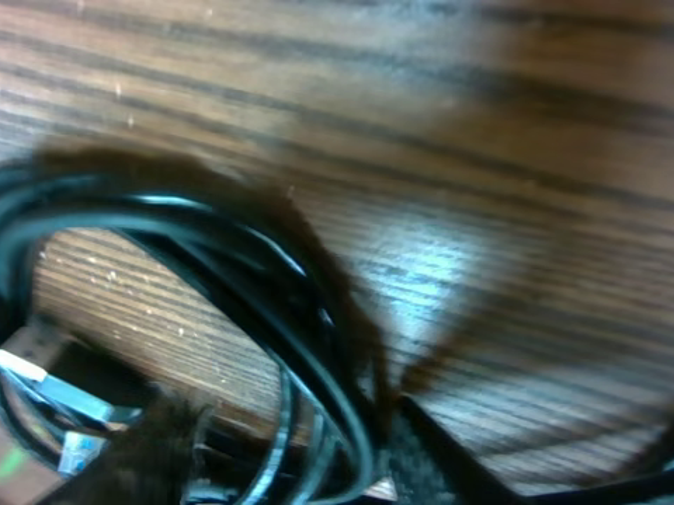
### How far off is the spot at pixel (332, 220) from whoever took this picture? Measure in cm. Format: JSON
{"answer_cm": 7.9}

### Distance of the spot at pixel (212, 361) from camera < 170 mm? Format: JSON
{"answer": true}

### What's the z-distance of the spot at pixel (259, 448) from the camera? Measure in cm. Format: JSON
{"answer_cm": 13.3}

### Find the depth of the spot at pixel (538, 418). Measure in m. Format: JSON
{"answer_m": 0.092}

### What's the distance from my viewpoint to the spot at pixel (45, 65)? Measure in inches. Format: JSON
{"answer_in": 3.1}

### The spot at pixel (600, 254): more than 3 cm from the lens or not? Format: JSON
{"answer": true}

